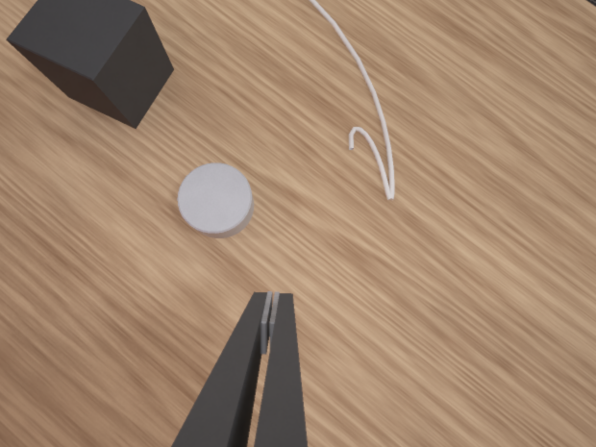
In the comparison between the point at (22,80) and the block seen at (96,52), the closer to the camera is the block seen at (96,52).
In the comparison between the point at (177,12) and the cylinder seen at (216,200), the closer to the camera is the cylinder seen at (216,200).
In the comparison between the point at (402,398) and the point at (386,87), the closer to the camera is the point at (402,398).
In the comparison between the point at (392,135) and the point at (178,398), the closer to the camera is the point at (178,398).
